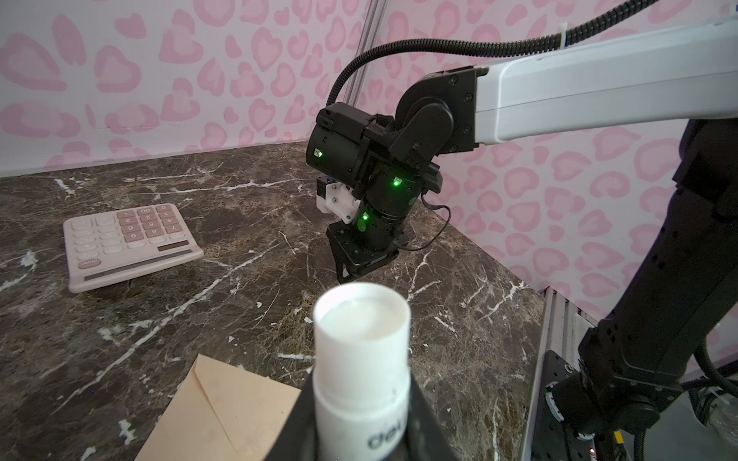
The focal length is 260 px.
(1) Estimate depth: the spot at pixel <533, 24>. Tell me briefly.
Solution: Approximately 20.6 inches.
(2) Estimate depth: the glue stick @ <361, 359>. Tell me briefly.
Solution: Approximately 2.1 inches.
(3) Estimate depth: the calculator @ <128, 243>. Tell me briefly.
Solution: Approximately 12.5 inches.
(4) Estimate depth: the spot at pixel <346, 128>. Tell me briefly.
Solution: Approximately 10.1 inches.
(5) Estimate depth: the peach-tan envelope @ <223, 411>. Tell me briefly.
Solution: Approximately 10.0 inches.
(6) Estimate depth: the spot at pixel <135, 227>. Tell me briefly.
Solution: Approximately 13.4 inches.
